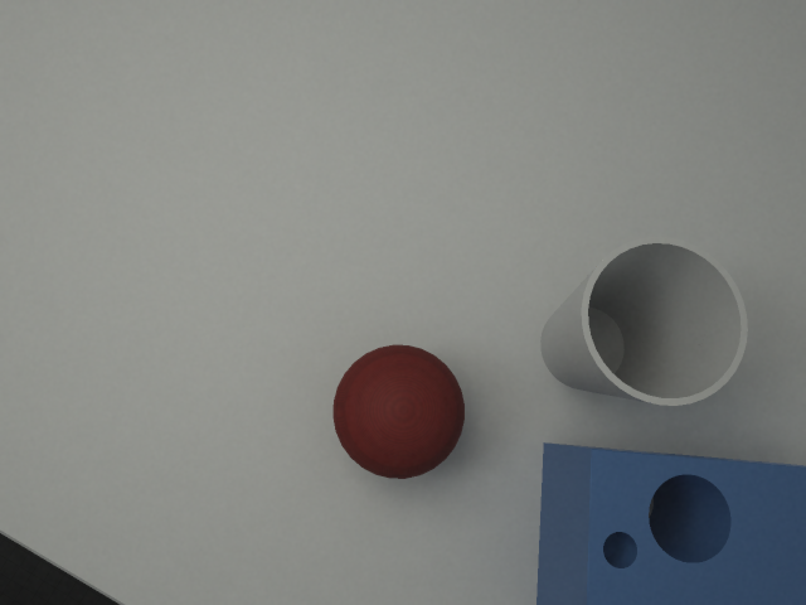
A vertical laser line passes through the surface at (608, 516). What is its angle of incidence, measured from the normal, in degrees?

0

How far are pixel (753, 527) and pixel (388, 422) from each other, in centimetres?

17

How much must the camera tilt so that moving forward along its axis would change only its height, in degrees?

11

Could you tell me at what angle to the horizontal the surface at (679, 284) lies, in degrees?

84

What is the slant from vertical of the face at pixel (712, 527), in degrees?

0

